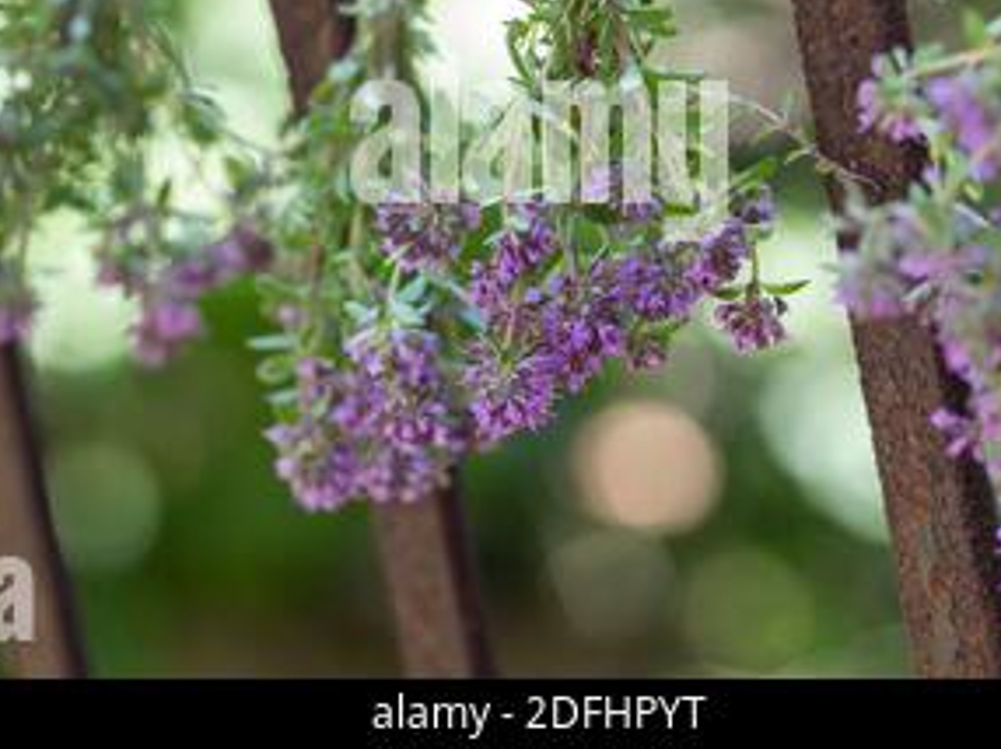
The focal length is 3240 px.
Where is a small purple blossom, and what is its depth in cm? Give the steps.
Pixel: (425, 232)
Endpoints: (379, 232), (477, 225)
Apparent size = sqrt((477 - 379)^2 + (232 - 225)^2) = 98 px
Real size ≈ 1.5 cm
Depth = focal length * real size / apparent size = 3240 * 1.5 / 98 = 49.6 cm
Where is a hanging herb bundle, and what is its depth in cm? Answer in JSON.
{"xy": [614, 211], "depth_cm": 52.9}
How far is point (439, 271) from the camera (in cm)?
51.1
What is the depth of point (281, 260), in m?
0.512
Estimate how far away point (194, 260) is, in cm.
48.3
